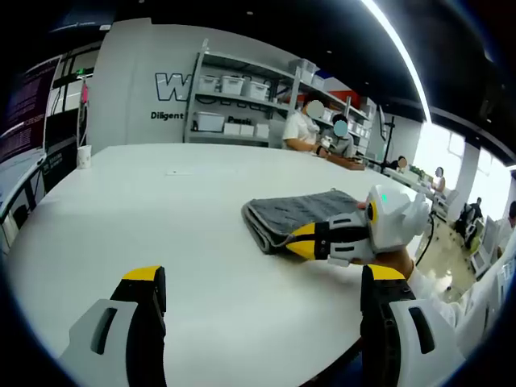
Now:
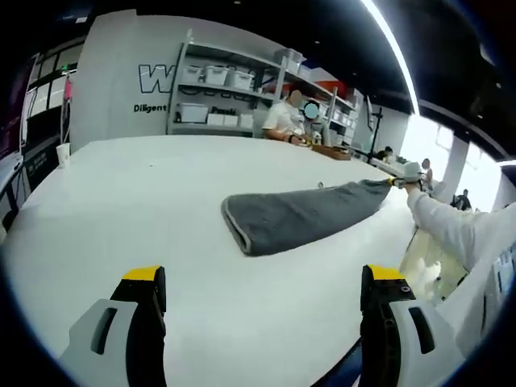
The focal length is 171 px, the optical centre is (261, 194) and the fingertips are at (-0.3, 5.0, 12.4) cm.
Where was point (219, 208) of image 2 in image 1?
[240, 211]
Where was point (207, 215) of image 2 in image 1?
[225, 219]
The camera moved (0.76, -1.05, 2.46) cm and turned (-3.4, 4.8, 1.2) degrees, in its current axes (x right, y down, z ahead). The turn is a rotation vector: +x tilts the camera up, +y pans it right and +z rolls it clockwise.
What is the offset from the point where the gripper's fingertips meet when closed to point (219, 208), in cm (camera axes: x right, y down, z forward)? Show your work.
Same point in image 1: (240, 211)
Lens distortion: small
With the camera's turn undone = (240, 211) rotated by (3.4, -4.8, -1.2) degrees = (226, 202)
Shift in x = 226 - 219 = 7 px, too small to triangulate
Estimated depth: about 33.5 cm
Right of the camera: about -8.4 cm
Down from the camera: about 2.9 cm
Offset = (right, down, depth) - fingertips = (-8.4, 2.9, 33.5) - (-0.3, 5.0, 12.4) = (-8.1, -2.1, 21.1) cm
Would closing now pinch that exact spot? no
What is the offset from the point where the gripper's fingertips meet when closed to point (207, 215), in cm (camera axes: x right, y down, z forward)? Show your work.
Same point in image 1: (225, 219)
Lens distortion: small
With the camera's turn undone = (225, 219) rotated by (3.4, -4.8, -1.2) degrees = (210, 210)
Shift in y = 210 - 215 = -5 px, too small to triangulate
Estimated depth: about 30.6 cm
Right of the camera: about -10.0 cm
Down from the camera: about 4.0 cm
Offset = (right, down, depth) - fingertips = (-10.0, 4.0, 30.6) - (-0.3, 5.0, 12.4) = (-9.7, -1.0, 18.2) cm
Would closing now pinch that exact spot? no
